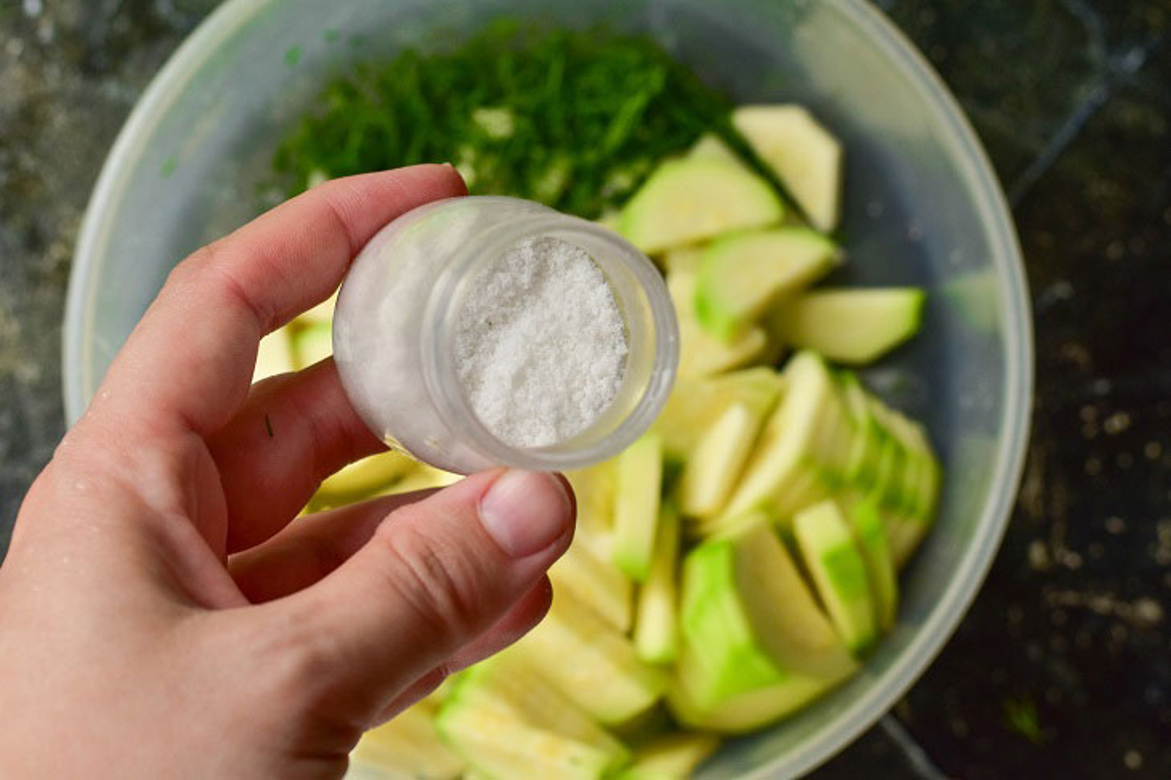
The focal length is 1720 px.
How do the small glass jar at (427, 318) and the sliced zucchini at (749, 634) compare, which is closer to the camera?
the small glass jar
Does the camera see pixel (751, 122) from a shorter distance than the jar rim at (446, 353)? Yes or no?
no
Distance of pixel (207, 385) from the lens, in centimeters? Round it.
27 cm
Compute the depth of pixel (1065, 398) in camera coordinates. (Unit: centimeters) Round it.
41 cm
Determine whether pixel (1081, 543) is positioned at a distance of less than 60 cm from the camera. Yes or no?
yes
